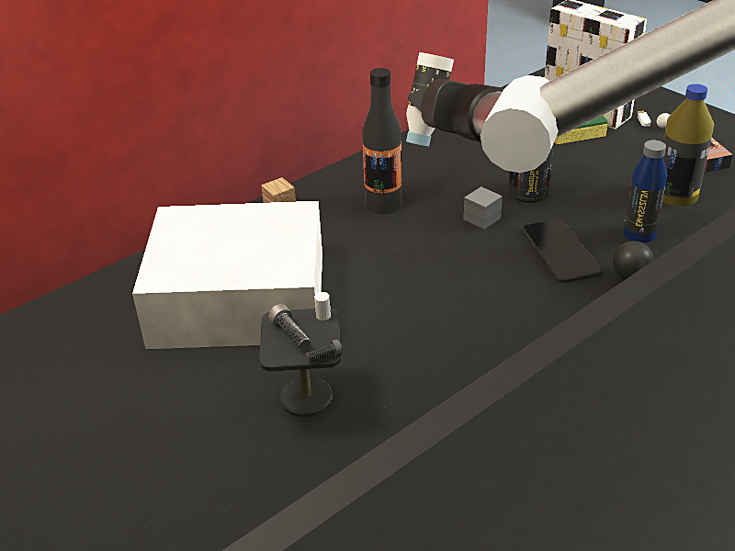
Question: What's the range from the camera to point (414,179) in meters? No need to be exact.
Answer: Approx. 1.6 m

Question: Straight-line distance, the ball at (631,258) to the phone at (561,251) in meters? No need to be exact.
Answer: Approx. 0.1 m

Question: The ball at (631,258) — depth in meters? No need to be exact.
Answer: Approx. 1.3 m

